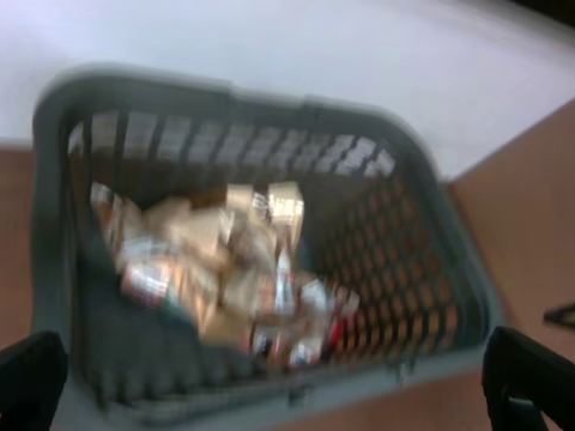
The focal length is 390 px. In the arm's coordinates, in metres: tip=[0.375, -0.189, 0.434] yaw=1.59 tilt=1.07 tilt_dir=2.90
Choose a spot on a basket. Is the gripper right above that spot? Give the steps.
Basket: pixel (159, 138)
Where the gripper would land: (121, 413)
Offset right in the picture ≈ 0.001 m
Offset up in the picture ≈ 0.260 m
Picture right, in the arm's axes = (cos(yaw), sin(yaw)) = (cos(1.59), sin(1.59)) = (-0.019, 1.000)
Picture up, in the arm's axes = (-sin(yaw), cos(yaw)) = (-1.000, -0.019)
Move = offset right * picture right + offset up * picture up = 0.001 * (-0.019, 1.000) + 0.260 * (-1.000, -0.019) = (-0.260, -0.004) m
Goal = tip + move = (0.375, -0.189) + (-0.260, -0.004) = (0.115, -0.193) m
Length of the move = sqrt((-0.260)^2 + (-0.004)^2) = 0.260 m
Lined up (within 0.02 m)? 0.260 >= 0.02, so no
